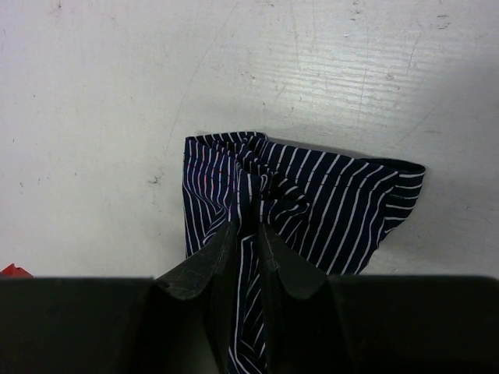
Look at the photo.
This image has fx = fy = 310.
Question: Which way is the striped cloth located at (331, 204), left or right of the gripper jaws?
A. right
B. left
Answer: A

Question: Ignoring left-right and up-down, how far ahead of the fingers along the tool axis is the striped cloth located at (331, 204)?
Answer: 1.4 centimetres

